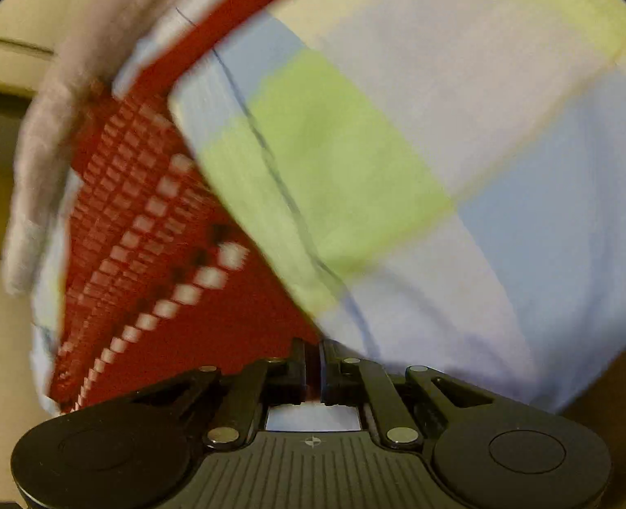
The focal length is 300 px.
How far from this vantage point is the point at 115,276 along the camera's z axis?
28.8 centimetres

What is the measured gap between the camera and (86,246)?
338 mm

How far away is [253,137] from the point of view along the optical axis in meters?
0.246

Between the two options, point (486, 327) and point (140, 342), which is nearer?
point (486, 327)

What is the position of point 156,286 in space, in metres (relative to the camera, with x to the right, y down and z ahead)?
(-0.141, 0.027, 0.250)

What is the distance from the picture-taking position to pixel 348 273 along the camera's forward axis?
181 millimetres

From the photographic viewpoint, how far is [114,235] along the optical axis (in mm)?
305

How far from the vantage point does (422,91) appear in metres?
0.193

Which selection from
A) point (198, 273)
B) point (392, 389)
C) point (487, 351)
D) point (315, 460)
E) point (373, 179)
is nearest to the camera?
point (315, 460)

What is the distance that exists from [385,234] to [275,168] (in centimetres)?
10.2

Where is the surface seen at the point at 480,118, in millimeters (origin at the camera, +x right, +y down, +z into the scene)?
(111, -93, 170)

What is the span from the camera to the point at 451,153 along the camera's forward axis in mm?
173

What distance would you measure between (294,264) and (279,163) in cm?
8.3

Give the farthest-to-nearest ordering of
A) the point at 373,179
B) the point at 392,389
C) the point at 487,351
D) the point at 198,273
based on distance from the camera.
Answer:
the point at 198,273 > the point at 373,179 > the point at 487,351 > the point at 392,389

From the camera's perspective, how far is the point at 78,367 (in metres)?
0.301

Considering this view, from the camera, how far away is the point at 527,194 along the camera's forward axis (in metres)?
0.146

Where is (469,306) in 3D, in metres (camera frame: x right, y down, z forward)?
(0.084, 0.026, 0.148)

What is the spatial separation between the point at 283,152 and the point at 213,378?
18.7cm

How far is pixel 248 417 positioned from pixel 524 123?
8.68 inches

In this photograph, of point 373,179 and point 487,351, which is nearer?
point 487,351

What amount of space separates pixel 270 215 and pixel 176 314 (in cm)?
11.2

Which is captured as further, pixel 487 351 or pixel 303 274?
pixel 303 274
